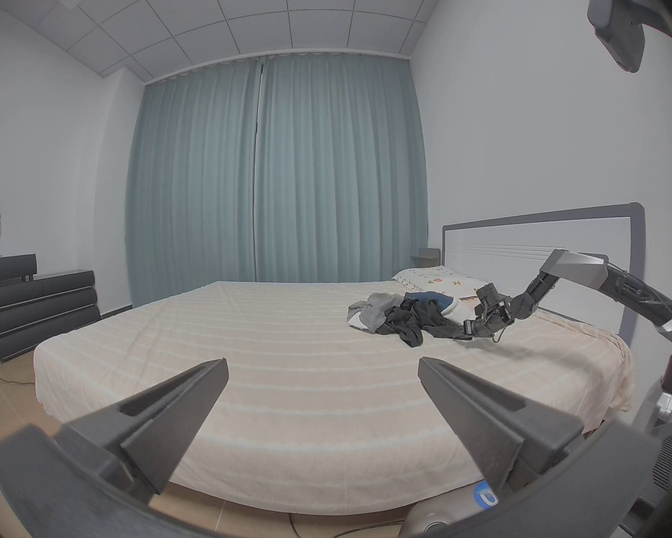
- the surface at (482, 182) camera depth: 1.1 meters
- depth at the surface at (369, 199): 1.9 meters
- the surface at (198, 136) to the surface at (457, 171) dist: 2.5 meters
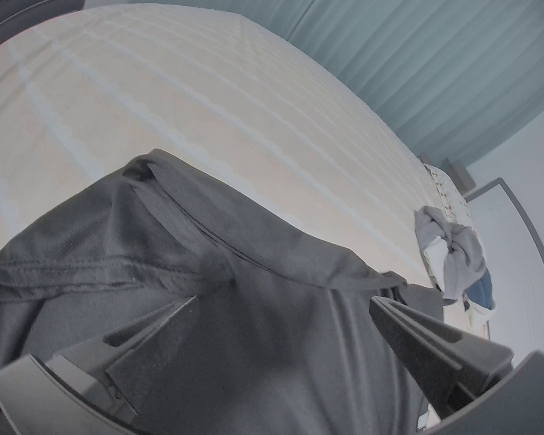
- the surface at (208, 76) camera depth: 0.2 meters
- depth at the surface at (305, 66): 0.6 meters
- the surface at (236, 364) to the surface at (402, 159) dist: 0.8 meters
